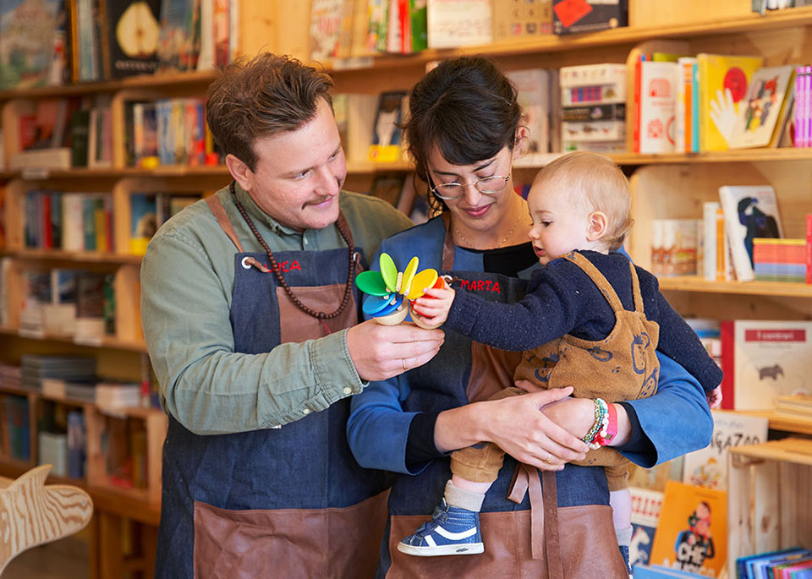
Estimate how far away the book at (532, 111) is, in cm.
322.7
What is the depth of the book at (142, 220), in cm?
450.0
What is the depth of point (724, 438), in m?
2.916
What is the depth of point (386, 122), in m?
3.627
